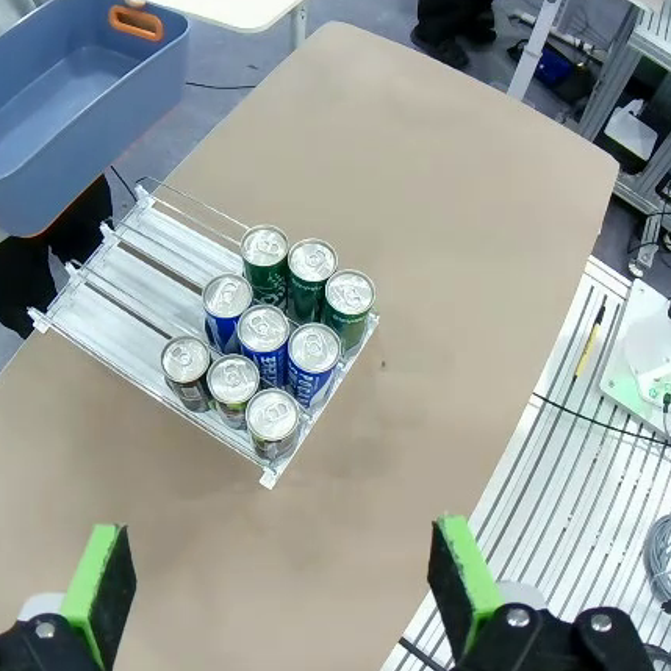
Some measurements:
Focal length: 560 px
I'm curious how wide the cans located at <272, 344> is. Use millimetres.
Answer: roughly 47 millimetres
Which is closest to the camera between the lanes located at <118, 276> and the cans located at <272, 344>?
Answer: The cans, by the look of it.
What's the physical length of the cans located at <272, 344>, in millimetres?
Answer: It measures roughly 72 millimetres.
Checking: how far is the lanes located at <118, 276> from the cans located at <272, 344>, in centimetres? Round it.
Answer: About 29 centimetres.
